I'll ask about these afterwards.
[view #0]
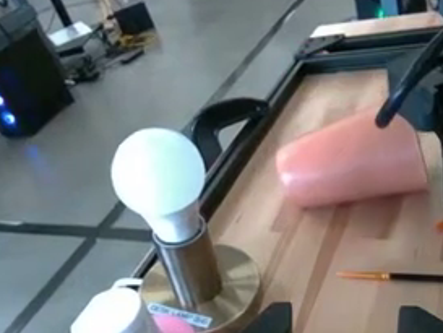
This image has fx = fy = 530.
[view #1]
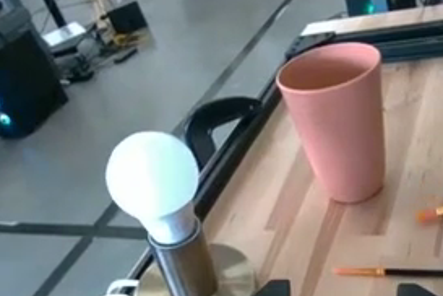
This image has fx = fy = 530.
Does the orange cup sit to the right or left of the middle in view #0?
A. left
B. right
B
